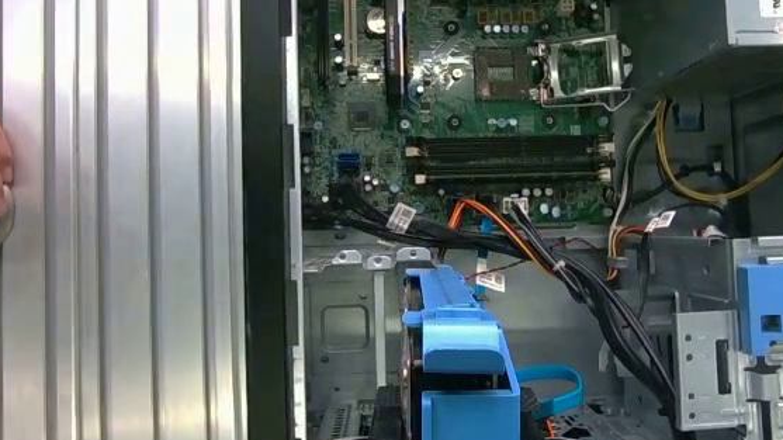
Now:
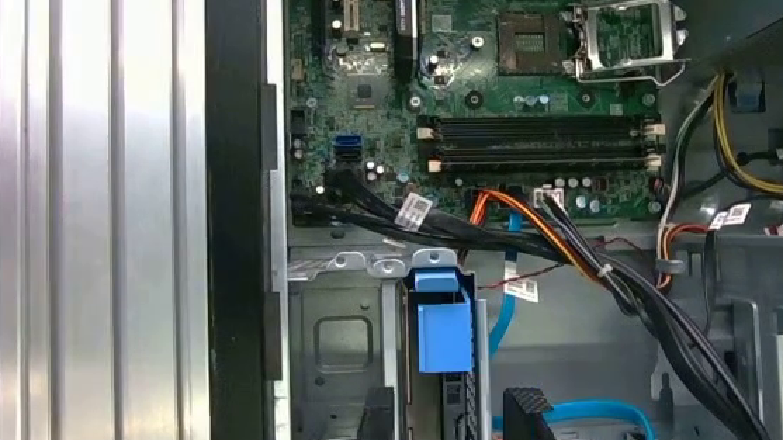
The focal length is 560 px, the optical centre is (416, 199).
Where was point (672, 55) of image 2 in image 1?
[620, 85]
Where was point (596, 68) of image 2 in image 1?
[558, 95]
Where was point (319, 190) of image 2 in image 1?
[324, 199]
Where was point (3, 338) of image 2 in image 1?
[60, 322]
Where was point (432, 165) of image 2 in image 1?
[418, 178]
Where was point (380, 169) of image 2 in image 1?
[375, 181]
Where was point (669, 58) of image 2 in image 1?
[618, 87]
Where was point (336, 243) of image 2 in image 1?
[339, 244]
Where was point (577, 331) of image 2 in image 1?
[542, 317]
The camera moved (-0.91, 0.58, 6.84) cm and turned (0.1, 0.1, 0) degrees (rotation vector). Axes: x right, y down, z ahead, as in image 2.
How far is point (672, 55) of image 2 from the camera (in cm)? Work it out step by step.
Same point in image 1: (620, 85)
Lens distortion: small
Without the rotation = (620, 85) rotated by (-0.1, -0.1, 0) degrees = (619, 86)
Shift in x = 619 − 672 = -53 px
Pixels from centre = 619 − 416 = 203 px
Depth = (focal length × move right − pixels from centre × move ahead) / shift = (560 × (-0.91) − 203 × 6.84) / (-53) = (-509.6 − 1388.52) / (-53) = -1898.12 / (-53) = 35.8 cm
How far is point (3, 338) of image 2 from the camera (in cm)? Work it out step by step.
Same point in image 1: (60, 322)
Lens distortion: small
Without the rotation = (60, 322) rotated by (-0.1, -0.1, 0) degrees = (58, 323)
Shift in x = 58 − 3 = 55 px
Pixels from centre = 58 − 416 = -358 px
Depth = (focal length × move right − pixels from centre × move ahead) / shift = (560 × (-0.91) − (-358) × 6.84) / 55 = (-509.6 − (-2448.72)) / 55 = 1939.12 / 55 = 35.3 cm
